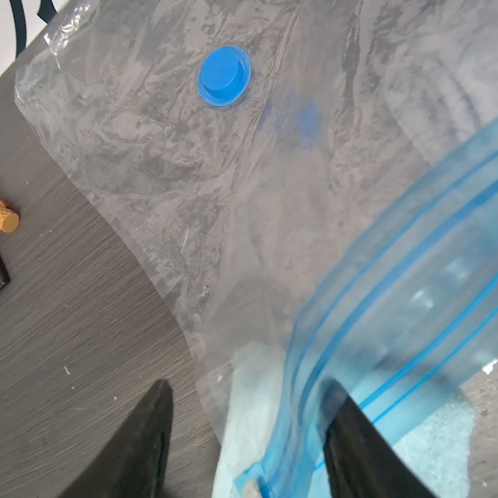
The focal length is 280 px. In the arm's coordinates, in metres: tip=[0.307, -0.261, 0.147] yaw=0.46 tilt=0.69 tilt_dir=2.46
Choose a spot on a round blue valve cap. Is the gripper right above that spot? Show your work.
Round blue valve cap: at (223, 78)
Where the gripper would land: (292, 334)
Gap right in the image ≈ -0.051 m
Gap up in the image ≈ 0.201 m
Image right, in the arm's axes = (cos(yaw), sin(yaw)) = (cos(0.46), sin(0.46)) = (0.896, 0.444)
Image up, in the arm's axes = (-sin(yaw), cos(yaw)) = (-0.444, 0.896)
Move = gap right × image right + gap up × image up = -0.051 × (0.896, 0.444) + 0.201 × (-0.444, 0.896) = (-0.135, 0.157) m
New position = tip + move = (0.307, -0.261) + (-0.135, 0.157) = (0.172, -0.104) m
Length of the move = √((-0.135)² + 0.157²) = 0.207 m
Lined up (within 0.02 m)? 0.207 ≥ 0.02, so no
